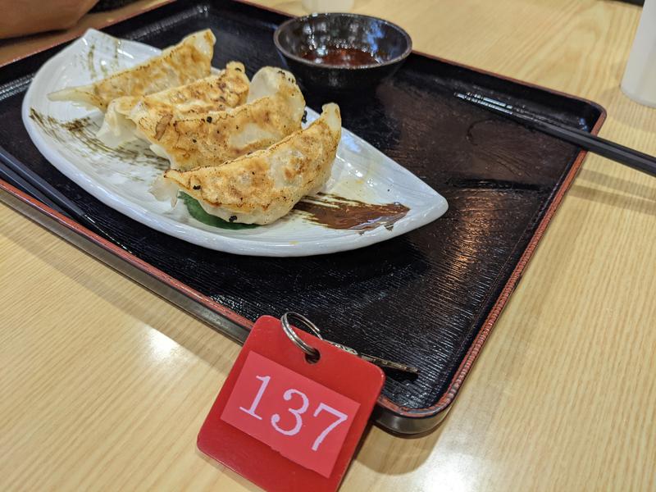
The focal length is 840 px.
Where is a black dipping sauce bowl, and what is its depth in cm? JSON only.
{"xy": [342, 51], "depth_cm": 54.5}
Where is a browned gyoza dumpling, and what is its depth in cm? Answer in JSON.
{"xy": [263, 175], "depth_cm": 42.7}
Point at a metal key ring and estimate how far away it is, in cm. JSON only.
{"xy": [296, 337], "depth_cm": 33.9}
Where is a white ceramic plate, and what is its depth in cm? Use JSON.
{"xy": [143, 167], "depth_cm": 46.4}
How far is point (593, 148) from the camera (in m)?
0.482
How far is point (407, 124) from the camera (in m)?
0.521
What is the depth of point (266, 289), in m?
0.403
